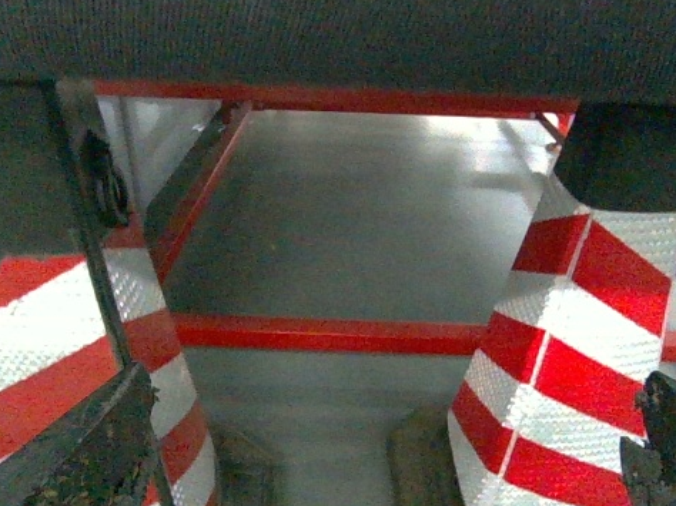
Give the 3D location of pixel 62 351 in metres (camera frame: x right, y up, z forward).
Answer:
(-0.227, -0.081, 0.478)

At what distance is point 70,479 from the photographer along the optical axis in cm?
7.5

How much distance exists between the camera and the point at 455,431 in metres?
0.790

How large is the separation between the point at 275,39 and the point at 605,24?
83mm

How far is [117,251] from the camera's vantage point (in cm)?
49.1

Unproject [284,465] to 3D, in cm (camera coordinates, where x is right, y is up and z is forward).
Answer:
(-8.1, -32.1, 86.6)

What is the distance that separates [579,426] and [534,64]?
1.852 ft

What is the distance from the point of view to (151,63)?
0.153 metres

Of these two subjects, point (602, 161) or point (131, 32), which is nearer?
point (131, 32)

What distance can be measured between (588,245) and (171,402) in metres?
0.438

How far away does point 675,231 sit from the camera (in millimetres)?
530

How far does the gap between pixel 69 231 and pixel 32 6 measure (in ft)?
1.075

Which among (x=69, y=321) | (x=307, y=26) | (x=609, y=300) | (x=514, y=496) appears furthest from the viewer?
(x=514, y=496)

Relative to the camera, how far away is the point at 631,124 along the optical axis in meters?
0.496

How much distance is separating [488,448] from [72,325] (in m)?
0.468

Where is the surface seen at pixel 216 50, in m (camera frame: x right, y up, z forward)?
(-0.031, 0.052, 0.150)

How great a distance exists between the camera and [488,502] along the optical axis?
66.8cm

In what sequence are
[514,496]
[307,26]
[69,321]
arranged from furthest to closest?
[514,496] > [69,321] > [307,26]

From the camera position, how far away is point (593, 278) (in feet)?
1.794

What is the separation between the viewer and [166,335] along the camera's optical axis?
1.959ft

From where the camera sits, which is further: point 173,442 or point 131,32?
point 173,442

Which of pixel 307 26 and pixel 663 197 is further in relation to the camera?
pixel 663 197

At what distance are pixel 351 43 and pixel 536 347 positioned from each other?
0.507 m
